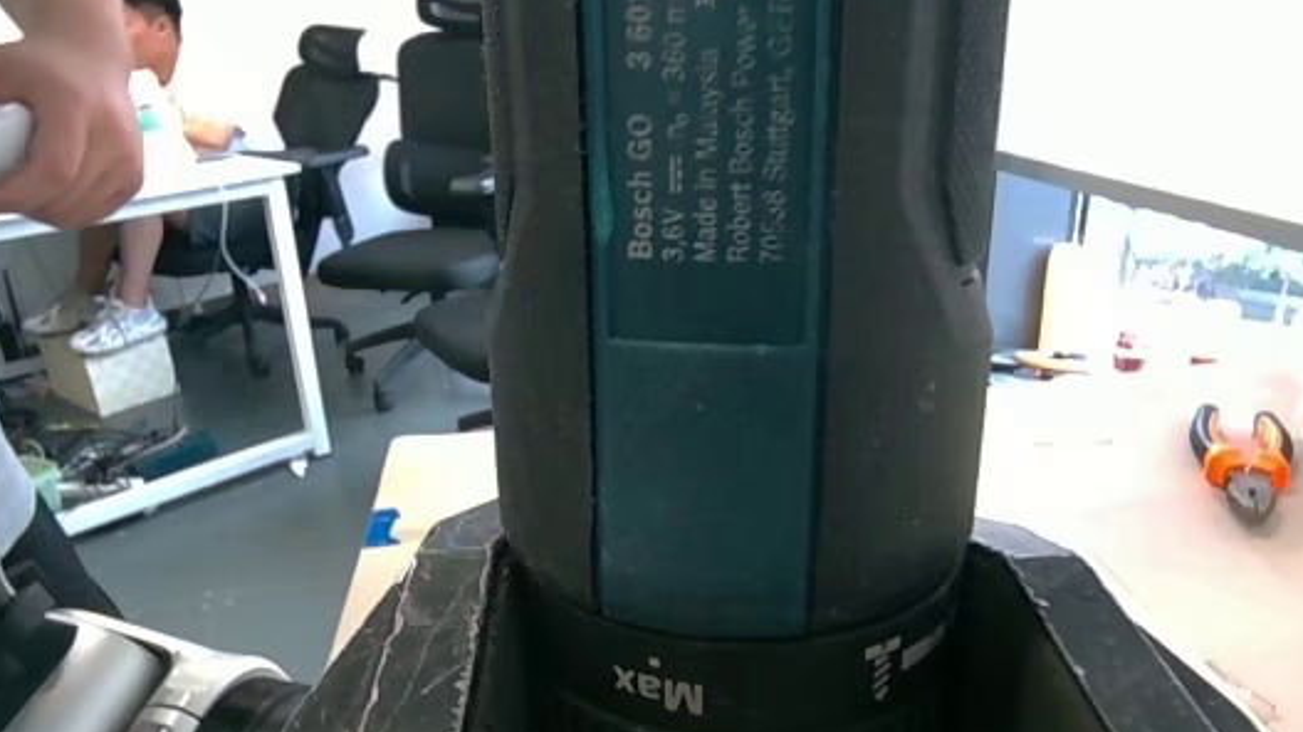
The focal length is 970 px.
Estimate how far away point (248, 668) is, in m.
0.289
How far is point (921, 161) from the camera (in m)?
0.061
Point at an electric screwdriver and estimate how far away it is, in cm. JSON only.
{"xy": [747, 25], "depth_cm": 5.8}
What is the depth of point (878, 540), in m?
0.068
